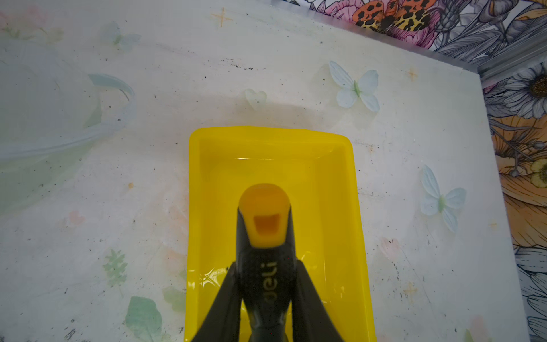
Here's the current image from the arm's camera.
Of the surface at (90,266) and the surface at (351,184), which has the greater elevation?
surface at (351,184)
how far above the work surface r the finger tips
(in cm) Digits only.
15.8
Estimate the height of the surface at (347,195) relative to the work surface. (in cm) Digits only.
7.1
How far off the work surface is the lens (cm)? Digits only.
25.9
